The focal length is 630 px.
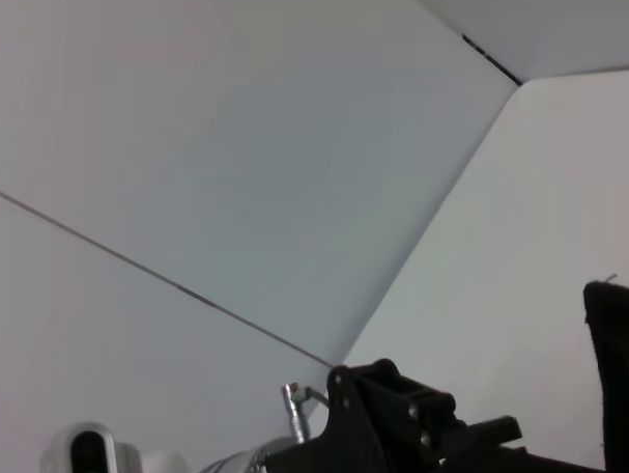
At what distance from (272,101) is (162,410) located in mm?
352

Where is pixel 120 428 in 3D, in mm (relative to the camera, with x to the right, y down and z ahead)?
(-206, 204, 675)

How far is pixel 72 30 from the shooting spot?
23.27 inches

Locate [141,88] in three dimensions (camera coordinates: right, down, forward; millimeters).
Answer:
(-169, -144, 619)

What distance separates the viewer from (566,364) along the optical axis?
0.460 metres

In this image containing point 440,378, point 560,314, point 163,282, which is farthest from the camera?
point 163,282

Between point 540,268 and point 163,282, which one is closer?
point 540,268

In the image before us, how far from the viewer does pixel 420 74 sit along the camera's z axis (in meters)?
0.701

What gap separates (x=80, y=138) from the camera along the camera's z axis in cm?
61.0

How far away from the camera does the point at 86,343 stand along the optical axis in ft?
2.125

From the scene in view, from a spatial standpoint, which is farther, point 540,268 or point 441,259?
point 441,259

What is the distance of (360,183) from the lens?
0.706 metres

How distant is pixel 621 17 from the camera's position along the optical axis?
1.720 ft

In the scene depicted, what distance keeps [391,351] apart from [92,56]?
16.42 inches

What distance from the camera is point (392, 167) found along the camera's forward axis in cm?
71.4

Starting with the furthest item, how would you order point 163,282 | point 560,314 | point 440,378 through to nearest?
point 163,282 → point 440,378 → point 560,314

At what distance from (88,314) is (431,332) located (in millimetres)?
346

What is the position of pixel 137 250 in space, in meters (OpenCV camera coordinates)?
(-0.181, 0.014, 0.646)

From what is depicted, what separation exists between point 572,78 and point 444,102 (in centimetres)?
13.6

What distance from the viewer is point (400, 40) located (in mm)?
687

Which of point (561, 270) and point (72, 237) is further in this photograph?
point (72, 237)

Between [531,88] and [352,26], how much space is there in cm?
21.6

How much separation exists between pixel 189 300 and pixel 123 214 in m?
0.113
